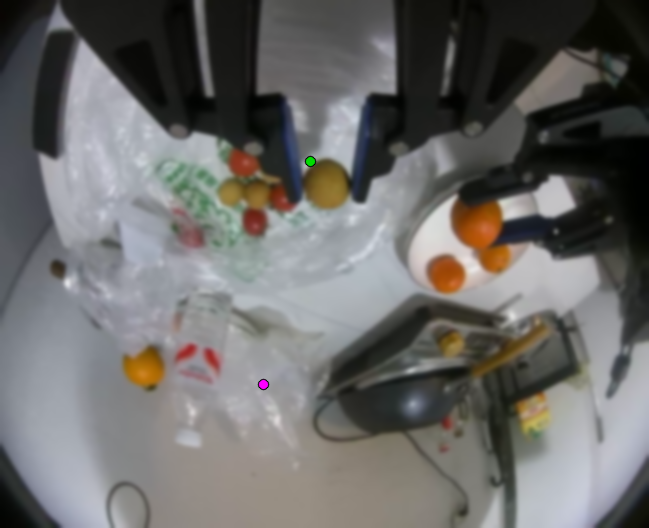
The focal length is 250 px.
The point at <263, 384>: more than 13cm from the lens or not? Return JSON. {"value": true}
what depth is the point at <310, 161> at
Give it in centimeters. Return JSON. {"value_cm": 20.7}
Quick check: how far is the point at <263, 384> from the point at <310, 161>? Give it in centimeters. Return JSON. {"value_cm": 26.8}
